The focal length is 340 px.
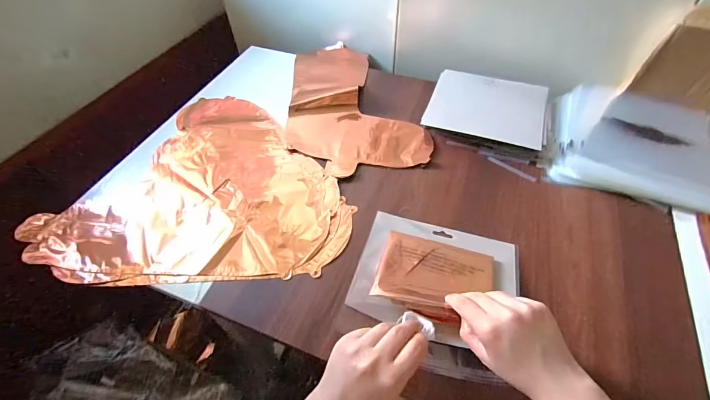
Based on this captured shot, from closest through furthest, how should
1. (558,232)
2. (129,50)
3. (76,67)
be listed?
(558,232) → (76,67) → (129,50)

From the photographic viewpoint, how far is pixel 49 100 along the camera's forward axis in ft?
2.48

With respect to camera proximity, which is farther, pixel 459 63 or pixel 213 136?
pixel 459 63

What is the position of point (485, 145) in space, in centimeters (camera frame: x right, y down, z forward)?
(22.4, -9.4, 59.2)

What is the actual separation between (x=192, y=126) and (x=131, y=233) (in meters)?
0.24

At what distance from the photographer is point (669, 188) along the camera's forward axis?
1.706ft

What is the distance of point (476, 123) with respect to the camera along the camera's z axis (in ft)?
1.97

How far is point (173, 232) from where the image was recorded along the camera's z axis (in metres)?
0.51

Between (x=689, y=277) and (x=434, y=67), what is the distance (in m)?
0.55

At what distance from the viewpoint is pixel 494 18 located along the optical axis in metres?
0.64

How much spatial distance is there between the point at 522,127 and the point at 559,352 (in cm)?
39.2

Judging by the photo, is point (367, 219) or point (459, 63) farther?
point (459, 63)

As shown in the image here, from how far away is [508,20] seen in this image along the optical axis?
0.63m

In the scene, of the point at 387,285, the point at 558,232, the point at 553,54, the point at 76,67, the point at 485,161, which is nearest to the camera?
the point at 387,285

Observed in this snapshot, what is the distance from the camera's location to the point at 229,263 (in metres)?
0.47

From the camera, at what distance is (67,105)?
0.79m

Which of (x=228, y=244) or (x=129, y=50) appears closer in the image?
(x=228, y=244)

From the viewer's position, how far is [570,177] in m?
0.54

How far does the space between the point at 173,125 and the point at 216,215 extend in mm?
251

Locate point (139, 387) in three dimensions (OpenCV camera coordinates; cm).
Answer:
(-48.5, 42.2, 77.7)

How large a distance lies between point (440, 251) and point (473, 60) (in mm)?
445

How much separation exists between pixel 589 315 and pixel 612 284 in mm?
59

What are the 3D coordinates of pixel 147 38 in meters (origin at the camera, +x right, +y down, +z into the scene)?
(-0.564, -0.440, 0.936)
